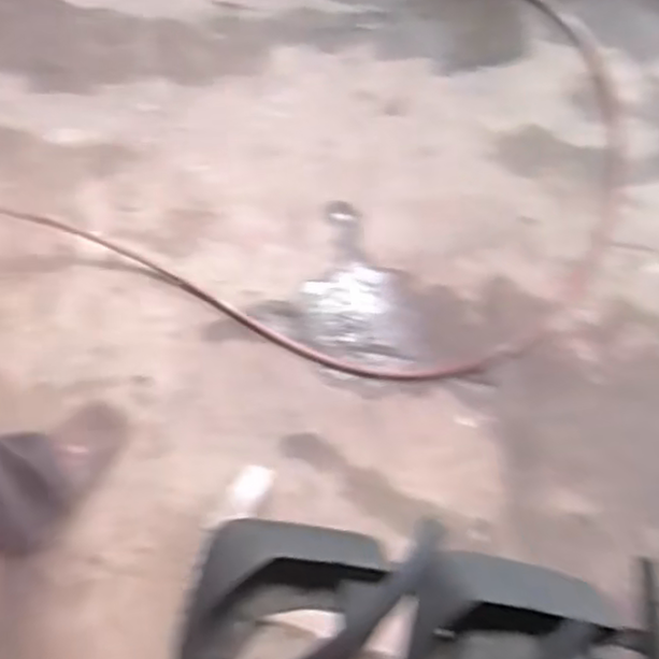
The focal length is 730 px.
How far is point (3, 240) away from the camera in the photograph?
1.369m

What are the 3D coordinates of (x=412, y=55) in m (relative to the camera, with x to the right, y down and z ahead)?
(0.172, -0.578, 1.510)

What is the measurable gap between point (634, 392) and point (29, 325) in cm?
109.4

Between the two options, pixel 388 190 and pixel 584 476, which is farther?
pixel 388 190

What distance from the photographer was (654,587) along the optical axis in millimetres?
927

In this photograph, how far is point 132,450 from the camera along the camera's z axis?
4.151 ft

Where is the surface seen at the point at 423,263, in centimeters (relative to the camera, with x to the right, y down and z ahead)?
(17.1, -12.6, 137.4)

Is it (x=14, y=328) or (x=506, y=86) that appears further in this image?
(x=506, y=86)

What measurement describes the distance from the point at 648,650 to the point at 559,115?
3.249ft

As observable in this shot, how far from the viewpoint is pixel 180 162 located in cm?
144.8

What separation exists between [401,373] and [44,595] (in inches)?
27.38

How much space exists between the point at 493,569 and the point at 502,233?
0.705 m

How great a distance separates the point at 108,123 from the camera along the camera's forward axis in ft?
4.813

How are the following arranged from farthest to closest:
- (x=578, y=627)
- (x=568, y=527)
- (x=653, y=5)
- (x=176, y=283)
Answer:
(x=653, y=5) → (x=176, y=283) → (x=568, y=527) → (x=578, y=627)

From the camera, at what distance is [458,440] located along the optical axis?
4.263 ft

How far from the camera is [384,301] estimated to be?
1.350m

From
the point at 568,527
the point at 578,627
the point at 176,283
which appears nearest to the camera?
the point at 578,627

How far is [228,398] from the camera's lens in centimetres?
130.9

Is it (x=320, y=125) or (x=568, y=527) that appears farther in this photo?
(x=320, y=125)

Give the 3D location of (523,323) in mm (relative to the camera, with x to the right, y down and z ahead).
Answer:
(347, -16, 1359)

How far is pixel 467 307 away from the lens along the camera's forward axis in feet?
4.448

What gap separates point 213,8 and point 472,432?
1038 mm

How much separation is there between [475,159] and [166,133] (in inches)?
24.76
